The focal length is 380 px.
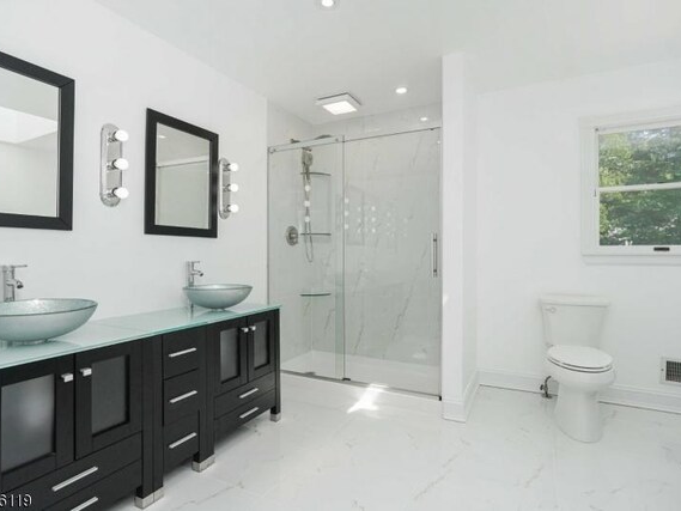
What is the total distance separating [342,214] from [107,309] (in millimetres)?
1965

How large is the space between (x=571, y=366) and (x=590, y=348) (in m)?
0.38

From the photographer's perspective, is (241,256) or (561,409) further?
(241,256)

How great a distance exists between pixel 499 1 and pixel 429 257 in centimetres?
180

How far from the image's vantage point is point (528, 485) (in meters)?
1.83

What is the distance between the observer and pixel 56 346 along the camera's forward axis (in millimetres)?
1501

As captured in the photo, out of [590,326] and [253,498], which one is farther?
[590,326]

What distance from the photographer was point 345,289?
3.46 metres

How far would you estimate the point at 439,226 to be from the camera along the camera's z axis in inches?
117

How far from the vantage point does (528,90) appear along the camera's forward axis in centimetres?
303

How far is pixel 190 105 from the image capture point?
260 centimetres

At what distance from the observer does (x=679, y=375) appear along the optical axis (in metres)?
2.59

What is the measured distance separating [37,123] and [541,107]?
10.8 feet

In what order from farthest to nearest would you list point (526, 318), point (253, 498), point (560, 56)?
point (526, 318) > point (560, 56) > point (253, 498)

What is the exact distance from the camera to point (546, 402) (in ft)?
9.21

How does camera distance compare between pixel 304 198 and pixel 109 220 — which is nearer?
pixel 109 220

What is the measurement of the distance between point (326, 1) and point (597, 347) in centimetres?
286

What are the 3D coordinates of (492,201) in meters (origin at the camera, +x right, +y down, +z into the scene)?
(1.28, -0.45, 3.17)

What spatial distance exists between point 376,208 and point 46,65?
2.37 meters

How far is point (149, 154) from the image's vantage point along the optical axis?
2323mm

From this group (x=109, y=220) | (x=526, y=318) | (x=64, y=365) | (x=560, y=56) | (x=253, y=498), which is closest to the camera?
(x=64, y=365)

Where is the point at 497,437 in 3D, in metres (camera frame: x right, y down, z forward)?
(0.96, 1.11, 2.30)

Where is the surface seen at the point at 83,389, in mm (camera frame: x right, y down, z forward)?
(-1003, 523, 1516)
